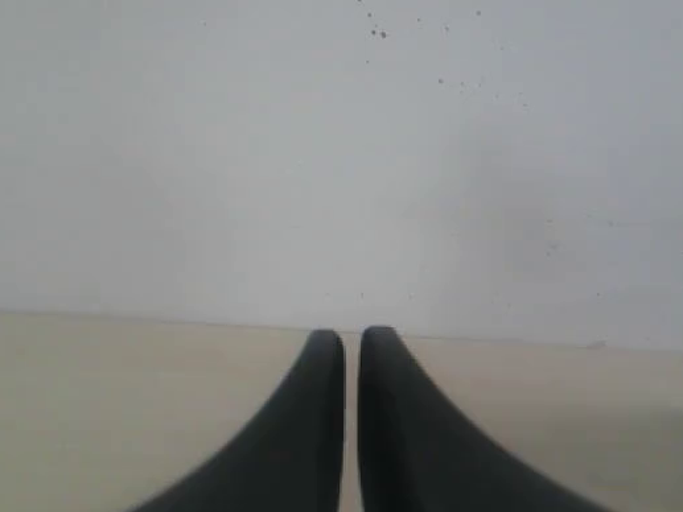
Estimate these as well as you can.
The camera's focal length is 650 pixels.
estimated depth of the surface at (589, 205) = 62.8 centimeters
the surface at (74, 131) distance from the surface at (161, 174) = 8.5 centimeters
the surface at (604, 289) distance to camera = 66.9 centimeters
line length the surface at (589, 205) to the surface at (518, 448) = 25.4 centimeters
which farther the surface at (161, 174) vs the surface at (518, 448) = The surface at (161, 174)
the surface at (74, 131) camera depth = 59.8 centimeters
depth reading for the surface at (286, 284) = 66.6 centimeters
